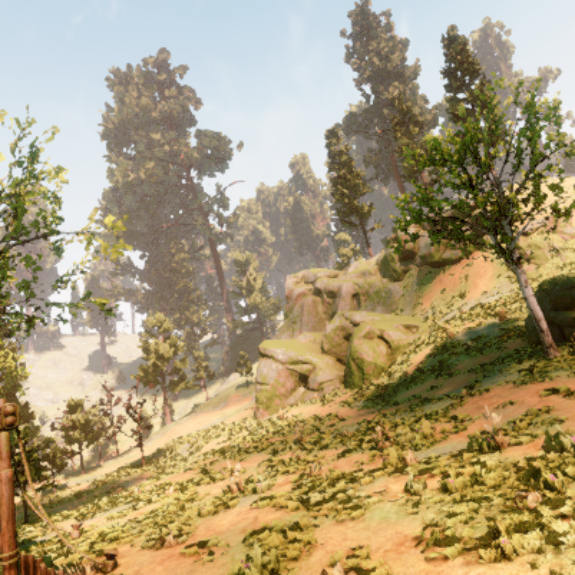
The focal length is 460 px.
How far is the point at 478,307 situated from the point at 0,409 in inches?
1010

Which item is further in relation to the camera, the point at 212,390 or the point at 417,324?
the point at 212,390

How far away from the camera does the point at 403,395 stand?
2127 cm

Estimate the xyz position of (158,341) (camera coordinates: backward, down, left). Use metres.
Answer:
(-47.84, 5.31, 12.98)

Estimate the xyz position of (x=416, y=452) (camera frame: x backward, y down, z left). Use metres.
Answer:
(-12.15, 4.21, -3.36)

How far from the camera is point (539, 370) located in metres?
15.6

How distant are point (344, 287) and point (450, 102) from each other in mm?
19737

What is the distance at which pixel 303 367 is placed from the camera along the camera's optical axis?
32.5m

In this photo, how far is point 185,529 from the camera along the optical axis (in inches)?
437

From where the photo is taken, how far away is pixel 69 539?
1335 centimetres

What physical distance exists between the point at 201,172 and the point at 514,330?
65.2 m

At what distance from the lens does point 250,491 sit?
43.2 ft

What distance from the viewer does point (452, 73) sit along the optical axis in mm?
40968

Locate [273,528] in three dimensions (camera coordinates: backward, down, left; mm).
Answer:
(-9722, 4794, 261)

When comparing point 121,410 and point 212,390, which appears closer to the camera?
point 212,390

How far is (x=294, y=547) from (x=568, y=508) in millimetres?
4531

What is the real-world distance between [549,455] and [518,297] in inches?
798

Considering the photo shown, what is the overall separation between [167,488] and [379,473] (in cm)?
915

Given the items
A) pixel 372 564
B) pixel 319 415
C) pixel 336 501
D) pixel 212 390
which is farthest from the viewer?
pixel 212 390

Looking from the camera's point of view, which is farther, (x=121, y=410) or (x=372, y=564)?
(x=121, y=410)

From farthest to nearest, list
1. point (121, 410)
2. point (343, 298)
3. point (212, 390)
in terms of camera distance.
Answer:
point (121, 410)
point (212, 390)
point (343, 298)

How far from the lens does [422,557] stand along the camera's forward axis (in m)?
7.01

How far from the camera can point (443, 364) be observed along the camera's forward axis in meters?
21.9
